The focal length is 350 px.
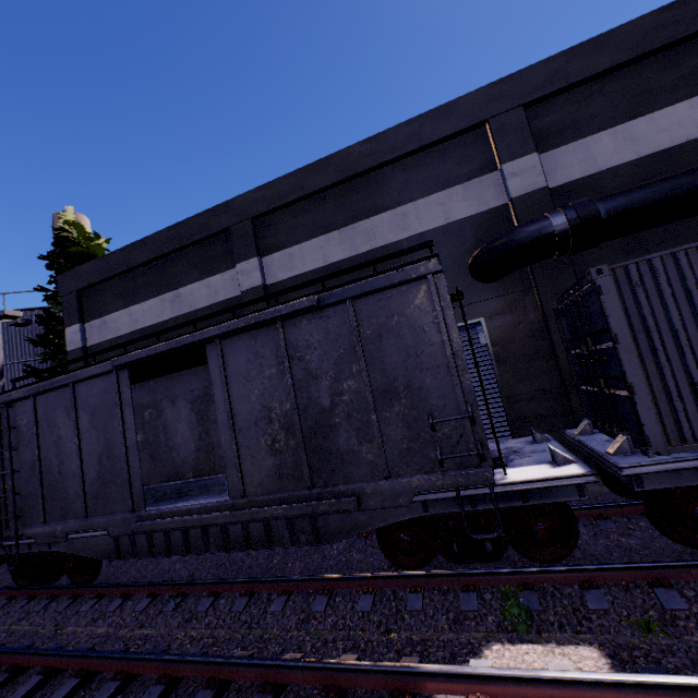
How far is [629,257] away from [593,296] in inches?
208

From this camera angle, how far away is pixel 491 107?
9.92m

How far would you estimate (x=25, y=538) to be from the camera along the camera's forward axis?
8000 mm

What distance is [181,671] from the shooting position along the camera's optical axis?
4422 millimetres

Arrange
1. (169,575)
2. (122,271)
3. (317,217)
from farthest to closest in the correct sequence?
(122,271) → (317,217) → (169,575)

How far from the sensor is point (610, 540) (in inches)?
221

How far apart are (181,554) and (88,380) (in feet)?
13.8

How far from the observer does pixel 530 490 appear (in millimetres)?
4891

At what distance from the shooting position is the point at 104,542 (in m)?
7.41

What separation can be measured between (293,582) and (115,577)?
5462 millimetres

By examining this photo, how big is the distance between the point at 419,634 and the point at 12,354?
25.4m

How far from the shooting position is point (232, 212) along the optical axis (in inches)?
497

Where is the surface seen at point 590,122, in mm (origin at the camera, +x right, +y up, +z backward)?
(6451, 6044, -9320)

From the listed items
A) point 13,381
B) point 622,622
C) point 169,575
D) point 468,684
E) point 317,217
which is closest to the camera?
point 468,684

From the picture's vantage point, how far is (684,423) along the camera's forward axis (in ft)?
14.9

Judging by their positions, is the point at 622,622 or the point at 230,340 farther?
the point at 230,340

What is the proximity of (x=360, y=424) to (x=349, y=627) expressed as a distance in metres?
2.84

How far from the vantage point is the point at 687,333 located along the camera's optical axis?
461 centimetres

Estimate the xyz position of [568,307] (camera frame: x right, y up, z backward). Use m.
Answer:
(3.95, 0.75, -6.27)

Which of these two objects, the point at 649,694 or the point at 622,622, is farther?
the point at 622,622

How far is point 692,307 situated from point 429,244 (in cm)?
360

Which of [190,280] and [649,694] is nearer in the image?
[649,694]

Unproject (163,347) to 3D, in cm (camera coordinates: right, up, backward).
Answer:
(-361, 3, -678)
